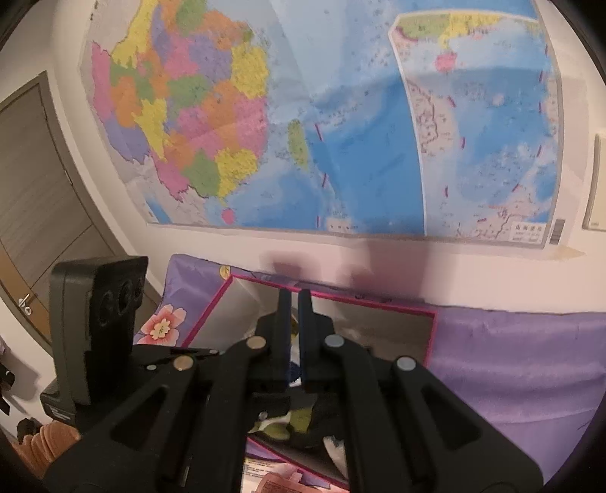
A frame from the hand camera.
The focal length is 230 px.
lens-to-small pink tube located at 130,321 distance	Small pink tube not visible
map pixel	303,113
pixel of the box	378,307
